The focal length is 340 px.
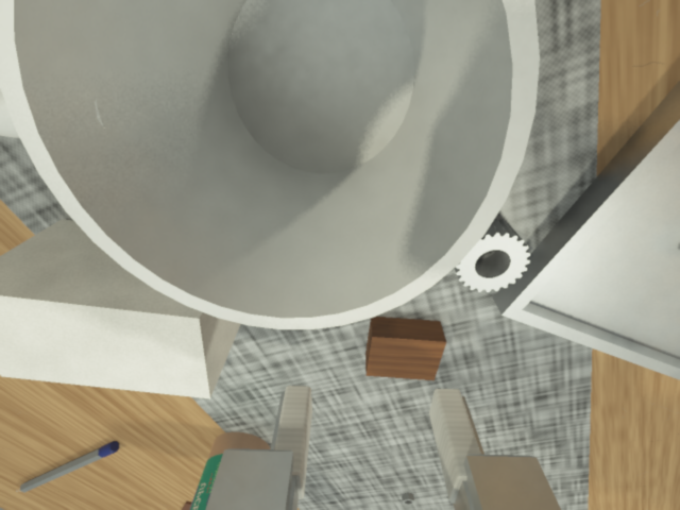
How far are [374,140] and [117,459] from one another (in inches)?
12.53

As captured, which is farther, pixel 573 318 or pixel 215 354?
pixel 573 318

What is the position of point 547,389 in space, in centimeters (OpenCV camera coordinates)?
(12.6, 8.2, 20.4)

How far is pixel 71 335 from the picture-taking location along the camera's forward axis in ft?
0.389

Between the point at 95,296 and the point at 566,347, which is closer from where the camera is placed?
the point at 95,296

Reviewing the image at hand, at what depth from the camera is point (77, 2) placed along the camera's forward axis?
47 millimetres

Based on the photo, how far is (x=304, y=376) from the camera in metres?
0.206

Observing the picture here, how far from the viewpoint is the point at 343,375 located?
20.4 cm

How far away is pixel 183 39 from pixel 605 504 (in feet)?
1.369

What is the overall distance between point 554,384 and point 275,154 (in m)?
0.205

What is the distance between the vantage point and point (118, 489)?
0.982 ft

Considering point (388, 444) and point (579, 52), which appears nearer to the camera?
point (579, 52)

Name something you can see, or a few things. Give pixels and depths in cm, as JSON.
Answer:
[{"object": "mug", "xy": [275, 140], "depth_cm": 12.6}, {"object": "block", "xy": [404, 347], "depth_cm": 16.8}, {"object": "pencil", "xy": [70, 465], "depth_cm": 26.5}, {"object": "gear", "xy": [497, 261], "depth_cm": 14.8}, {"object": "nut", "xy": [408, 498], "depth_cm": 27.7}]

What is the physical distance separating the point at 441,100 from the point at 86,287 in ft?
0.422

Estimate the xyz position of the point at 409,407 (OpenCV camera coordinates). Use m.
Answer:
(0.045, 0.099, 0.219)

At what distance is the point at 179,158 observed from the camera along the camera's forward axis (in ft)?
0.262

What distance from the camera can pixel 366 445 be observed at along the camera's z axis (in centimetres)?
24.5

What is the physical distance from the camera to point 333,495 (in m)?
0.290
